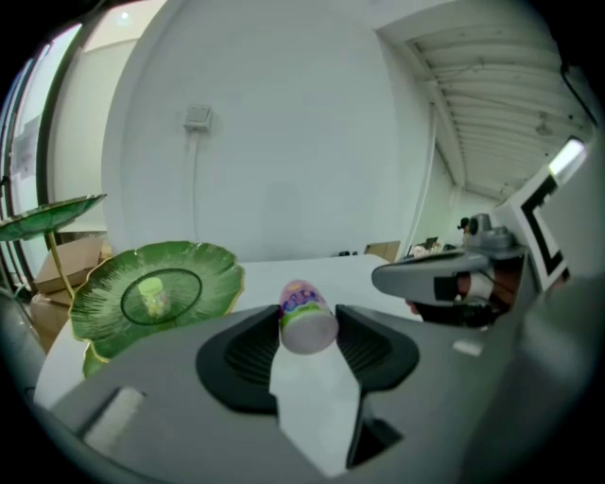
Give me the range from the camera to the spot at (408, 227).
136.6 centimeters
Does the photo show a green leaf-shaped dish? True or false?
true
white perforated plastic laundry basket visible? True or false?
false
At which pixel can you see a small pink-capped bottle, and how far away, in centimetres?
(305, 317), 7.9 centimeters
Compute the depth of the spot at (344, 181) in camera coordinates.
71.2 centimeters
